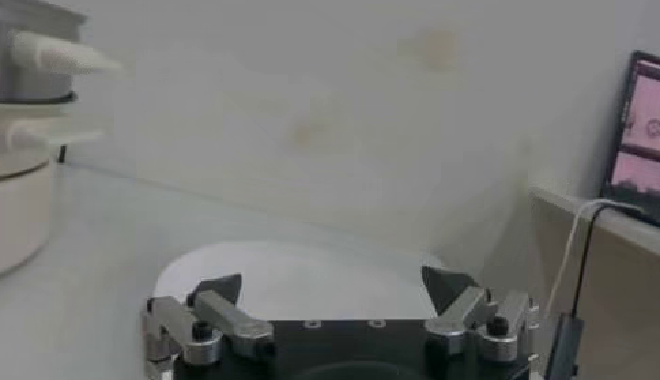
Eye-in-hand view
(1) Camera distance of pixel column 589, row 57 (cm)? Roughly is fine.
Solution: roughly 73 cm
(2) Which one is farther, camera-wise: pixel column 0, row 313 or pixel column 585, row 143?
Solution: pixel column 585, row 143
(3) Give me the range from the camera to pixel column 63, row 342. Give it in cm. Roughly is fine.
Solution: roughly 31 cm
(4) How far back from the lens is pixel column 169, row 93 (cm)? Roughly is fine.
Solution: roughly 65 cm
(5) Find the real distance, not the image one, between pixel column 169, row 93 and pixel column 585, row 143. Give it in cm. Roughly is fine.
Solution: roughly 67 cm
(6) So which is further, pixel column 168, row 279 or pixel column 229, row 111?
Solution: pixel column 229, row 111
